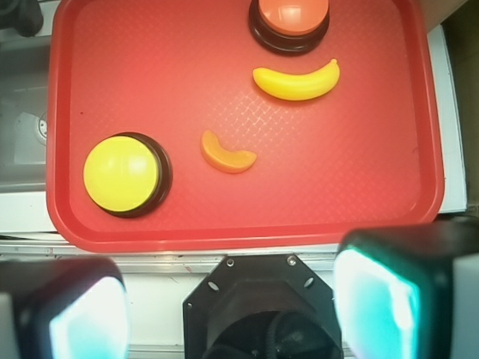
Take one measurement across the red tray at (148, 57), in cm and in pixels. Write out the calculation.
Physical span: about 40.1 cm
Opposite edges: (48, 114), (434, 100)
Span in pixels = sqrt((434 - 48)^2 + (114 - 100)^2) = 386 px
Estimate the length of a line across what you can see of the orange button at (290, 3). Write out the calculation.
Physical span: about 7.1 cm
Opposite edges: (257, 3), (328, 3)
Span in pixels = 328 - 257 = 71 px
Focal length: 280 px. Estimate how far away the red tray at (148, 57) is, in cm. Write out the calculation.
Distance = focal length * physical span / span in pixels = 280 * 40.1 / 386 = 29.1 cm
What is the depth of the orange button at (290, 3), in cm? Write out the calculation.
Distance = focal length * physical span / span in pixels = 280 * 7.1 / 71 = 28.0 cm
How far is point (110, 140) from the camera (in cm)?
26.0
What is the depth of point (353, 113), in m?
0.30
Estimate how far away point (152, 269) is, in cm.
28.9
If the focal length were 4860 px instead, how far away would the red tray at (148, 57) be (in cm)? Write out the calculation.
Distance = focal length * physical span / span in pixels = 4860 * 40.1 / 386 = 504.9 cm
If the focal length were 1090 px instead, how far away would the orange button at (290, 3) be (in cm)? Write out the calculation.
Distance = focal length * physical span / span in pixels = 1090 * 7.1 / 71 = 109.0 cm
